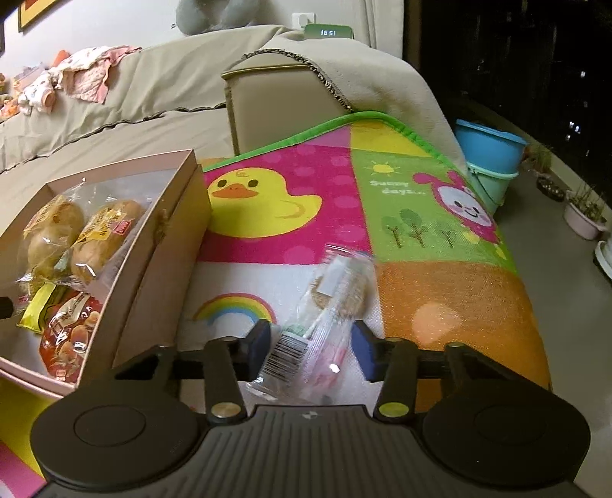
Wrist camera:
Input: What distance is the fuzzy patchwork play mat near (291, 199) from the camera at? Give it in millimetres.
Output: 264
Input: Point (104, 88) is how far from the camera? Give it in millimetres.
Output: 691
